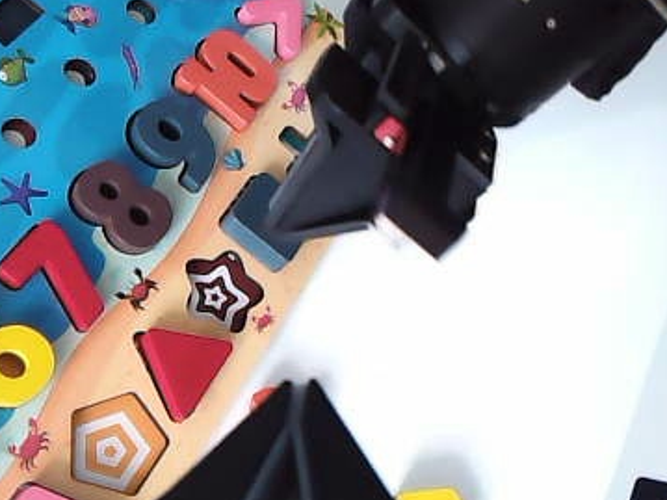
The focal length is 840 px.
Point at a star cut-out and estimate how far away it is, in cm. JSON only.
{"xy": [223, 294], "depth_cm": 37.2}
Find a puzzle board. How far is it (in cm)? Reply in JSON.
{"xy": [17, 285], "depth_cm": 33.1}
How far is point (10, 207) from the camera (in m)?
0.344
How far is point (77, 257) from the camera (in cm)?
34.5
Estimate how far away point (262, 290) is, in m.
0.380
